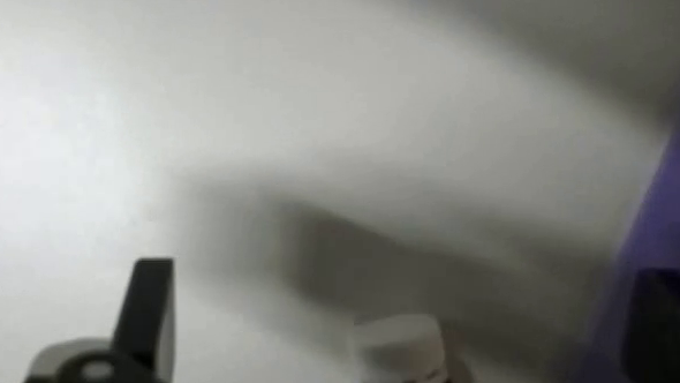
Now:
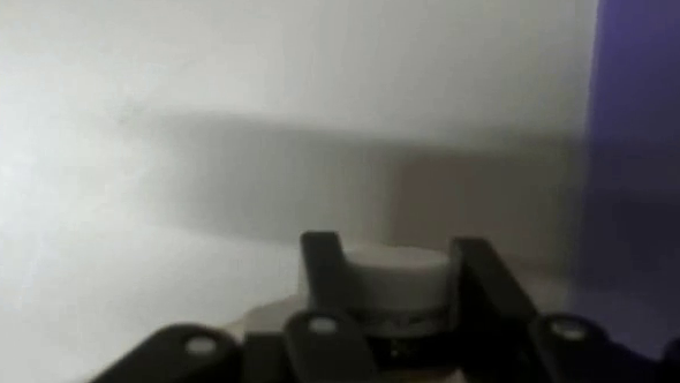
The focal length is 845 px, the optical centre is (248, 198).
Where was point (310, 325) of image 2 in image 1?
on the gripper
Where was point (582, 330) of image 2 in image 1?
on the gripper
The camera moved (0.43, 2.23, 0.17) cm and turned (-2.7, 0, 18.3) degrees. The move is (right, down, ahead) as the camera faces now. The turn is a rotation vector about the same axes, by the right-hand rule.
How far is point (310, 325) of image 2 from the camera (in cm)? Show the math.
In image 1: it moves with the camera, so can't triangulate
Depth by eye ≈ 12.8 cm
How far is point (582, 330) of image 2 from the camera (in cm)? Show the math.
In image 1: it moves with the camera, so can't triangulate
Depth by eye ≈ 12.8 cm
